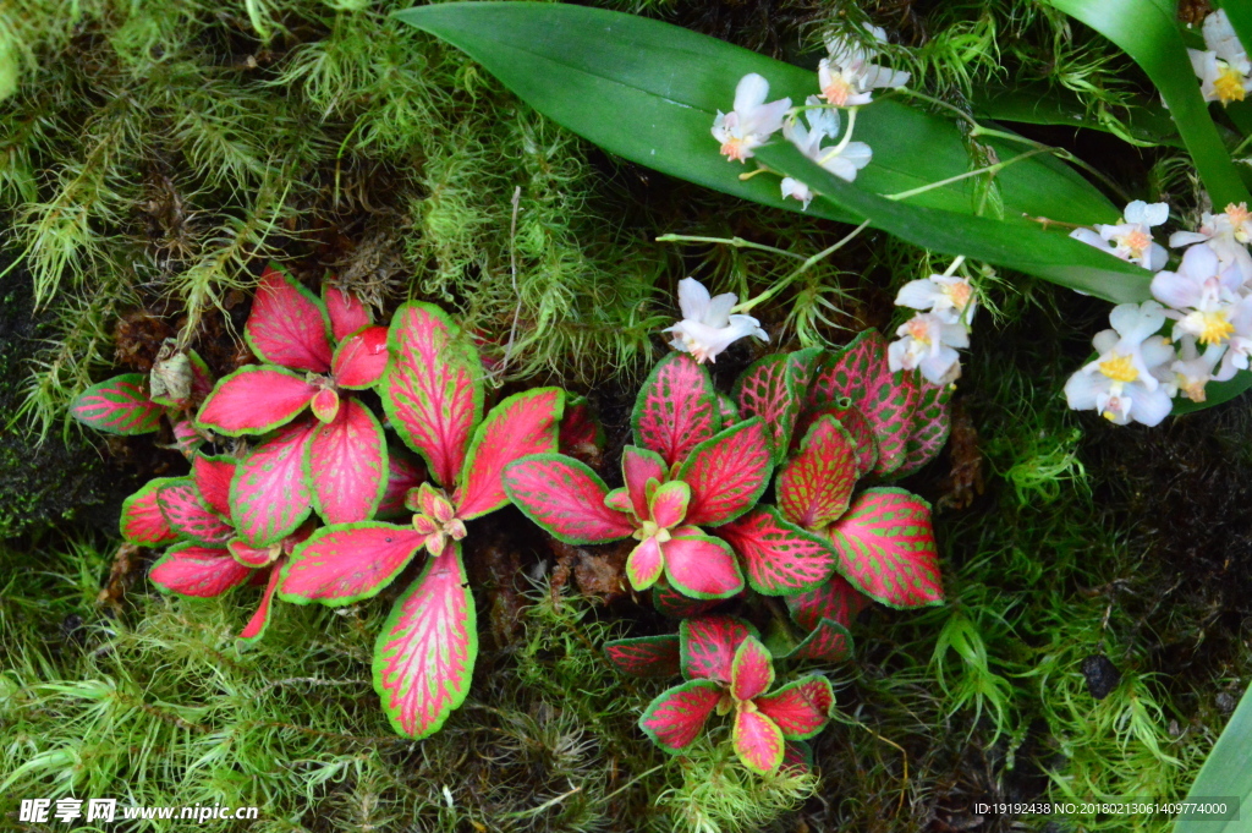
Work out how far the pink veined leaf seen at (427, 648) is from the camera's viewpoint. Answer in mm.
That's 202 millimetres.
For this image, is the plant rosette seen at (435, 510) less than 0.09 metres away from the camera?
nope
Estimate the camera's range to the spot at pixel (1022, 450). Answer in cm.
The camera is 21.6 centimetres from the spot at pixel (1022, 450).
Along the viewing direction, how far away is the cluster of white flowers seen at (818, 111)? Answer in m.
Roughly 0.195 metres.
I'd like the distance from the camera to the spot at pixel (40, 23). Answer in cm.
It's 18.8 centimetres away.
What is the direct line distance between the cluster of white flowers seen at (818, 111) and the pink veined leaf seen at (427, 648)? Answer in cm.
roughly 11.6 centimetres
